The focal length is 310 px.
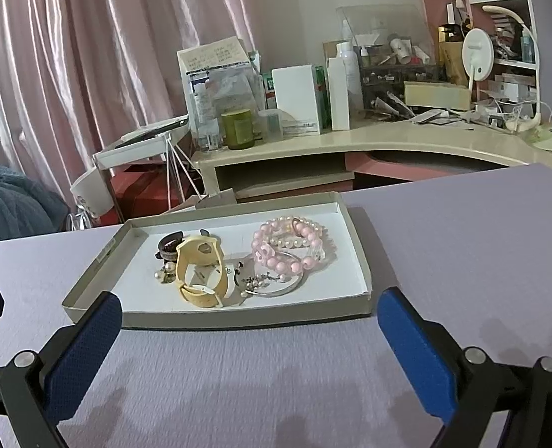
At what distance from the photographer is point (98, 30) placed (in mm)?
818

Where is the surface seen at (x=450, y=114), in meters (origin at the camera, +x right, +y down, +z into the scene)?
(0.530, -0.314, 0.776)

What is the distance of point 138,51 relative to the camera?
84.3 cm

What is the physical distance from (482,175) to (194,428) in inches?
20.04

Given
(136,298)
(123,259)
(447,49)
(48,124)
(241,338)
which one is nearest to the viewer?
(241,338)

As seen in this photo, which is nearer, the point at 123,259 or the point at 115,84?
the point at 123,259

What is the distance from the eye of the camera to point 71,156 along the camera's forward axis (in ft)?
3.23

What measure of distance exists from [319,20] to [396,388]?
1119 mm

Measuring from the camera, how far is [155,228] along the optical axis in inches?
16.28

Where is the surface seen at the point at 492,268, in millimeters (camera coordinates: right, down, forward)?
(215, 47, 248)

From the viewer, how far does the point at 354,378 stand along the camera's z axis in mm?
191

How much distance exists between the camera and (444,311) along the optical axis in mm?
223

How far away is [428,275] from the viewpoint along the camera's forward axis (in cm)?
26.5

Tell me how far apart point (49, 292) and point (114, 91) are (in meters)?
0.89

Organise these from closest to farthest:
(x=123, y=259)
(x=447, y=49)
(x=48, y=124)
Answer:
(x=123, y=259)
(x=447, y=49)
(x=48, y=124)

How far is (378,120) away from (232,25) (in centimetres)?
59.8

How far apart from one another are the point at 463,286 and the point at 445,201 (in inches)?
6.49

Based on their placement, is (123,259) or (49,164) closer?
(123,259)

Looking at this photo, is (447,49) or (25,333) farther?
(447,49)

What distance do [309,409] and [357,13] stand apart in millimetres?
1151

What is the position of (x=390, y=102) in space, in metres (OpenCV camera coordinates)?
(0.362, -0.370, 0.855)

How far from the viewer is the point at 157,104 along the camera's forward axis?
0.95 meters

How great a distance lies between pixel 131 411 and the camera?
0.587ft
